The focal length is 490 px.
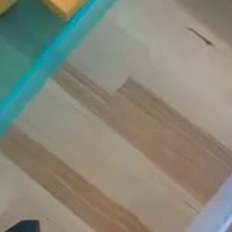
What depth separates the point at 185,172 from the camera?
0.251 metres

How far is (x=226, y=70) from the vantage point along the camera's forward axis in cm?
26.1

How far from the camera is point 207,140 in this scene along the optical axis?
0.835ft

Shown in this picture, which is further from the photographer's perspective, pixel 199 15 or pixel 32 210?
pixel 199 15

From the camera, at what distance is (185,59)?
26.0cm

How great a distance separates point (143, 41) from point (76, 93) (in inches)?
1.73

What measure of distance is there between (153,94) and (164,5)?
4.8cm

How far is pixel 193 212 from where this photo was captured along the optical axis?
0.248 meters

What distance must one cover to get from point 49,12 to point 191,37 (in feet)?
0.245

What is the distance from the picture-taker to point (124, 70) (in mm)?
255

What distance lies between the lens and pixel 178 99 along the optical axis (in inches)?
10.10

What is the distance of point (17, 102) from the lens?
0.719 ft

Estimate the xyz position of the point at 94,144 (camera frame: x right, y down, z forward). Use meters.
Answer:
(-0.011, 0.015, 0.249)

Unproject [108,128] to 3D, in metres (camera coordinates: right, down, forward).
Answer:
(-0.004, 0.006, 0.251)

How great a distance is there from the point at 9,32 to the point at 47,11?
22 mm

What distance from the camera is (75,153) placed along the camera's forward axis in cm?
24.7

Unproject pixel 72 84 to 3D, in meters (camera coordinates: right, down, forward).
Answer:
(-0.022, -0.016, 0.251)

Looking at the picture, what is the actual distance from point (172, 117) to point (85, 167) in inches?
2.02

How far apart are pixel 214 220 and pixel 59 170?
3.19 inches
